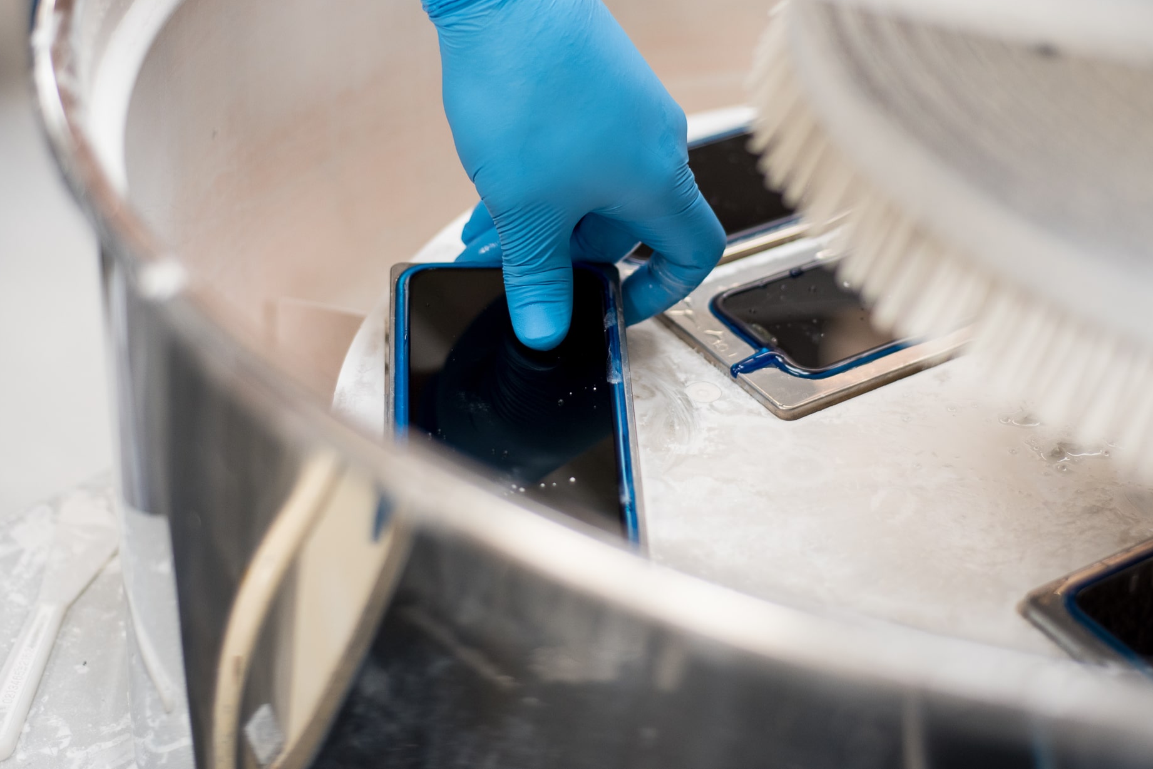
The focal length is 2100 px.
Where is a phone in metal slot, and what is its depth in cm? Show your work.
Pixel: (797, 334)
Opposite edges: (663, 313), (957, 352)
Size in the image = √((957 − 663)² + (352 − 313)²) = 297 px
Real size ≈ 12.6 cm
Depth = focal length × real size / size in the image = 2100 × 12.6 / 297 = 89.1 cm
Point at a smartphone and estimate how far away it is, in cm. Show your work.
Pixel: (520, 389)
Opposite edges: (392, 279), (636, 488)
Size in the image = √((636 − 392)² + (488 − 279)²) = 321 px
Real size ≈ 12.8 cm
Depth = focal length × real size / size in the image = 2100 × 12.8 / 321 = 83.7 cm
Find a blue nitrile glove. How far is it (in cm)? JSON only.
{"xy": [566, 141], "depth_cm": 84.2}
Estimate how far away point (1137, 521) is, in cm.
81.9
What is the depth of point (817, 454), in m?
0.831
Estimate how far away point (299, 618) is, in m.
0.648
